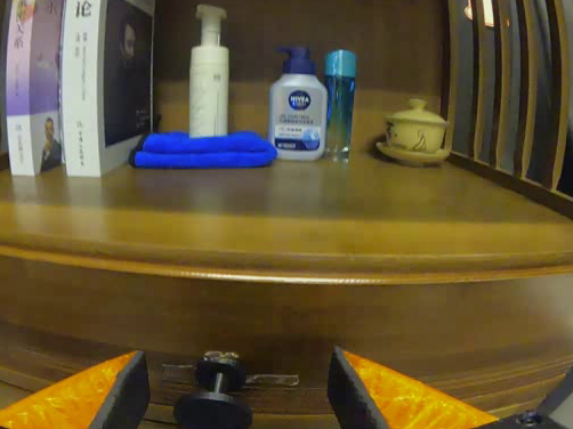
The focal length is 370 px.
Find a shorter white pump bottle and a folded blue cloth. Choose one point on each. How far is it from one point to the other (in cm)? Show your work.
Shorter white pump bottle: pixel (298, 108), depth ≈ 36.4 cm
Folded blue cloth: pixel (203, 150), depth ≈ 33.4 cm
Gap across the image ≈ 10.7 cm
Depth gap = 36.4 − 33.4 = 3.0 cm
Distance = √(gap across the image² + depth gap²) = √(10.7² + 3.0²) = 11.1 cm
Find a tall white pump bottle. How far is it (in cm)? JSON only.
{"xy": [209, 77], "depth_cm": 38.1}
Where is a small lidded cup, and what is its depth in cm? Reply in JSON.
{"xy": [414, 131], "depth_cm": 36.8}
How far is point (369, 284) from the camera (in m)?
0.145
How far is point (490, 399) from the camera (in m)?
0.167
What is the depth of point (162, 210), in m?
0.214
